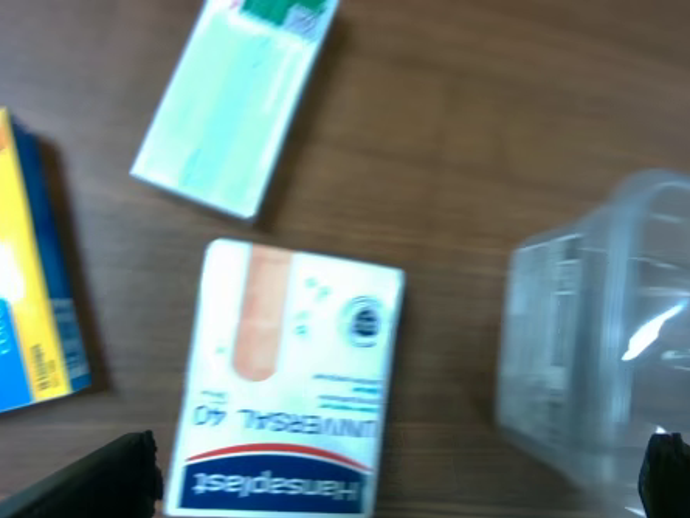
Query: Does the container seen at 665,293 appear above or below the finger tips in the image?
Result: above
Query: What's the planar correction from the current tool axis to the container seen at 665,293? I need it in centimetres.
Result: right 15.9 / down 6.8
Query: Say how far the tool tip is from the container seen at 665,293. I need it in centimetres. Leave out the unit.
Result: 26.3
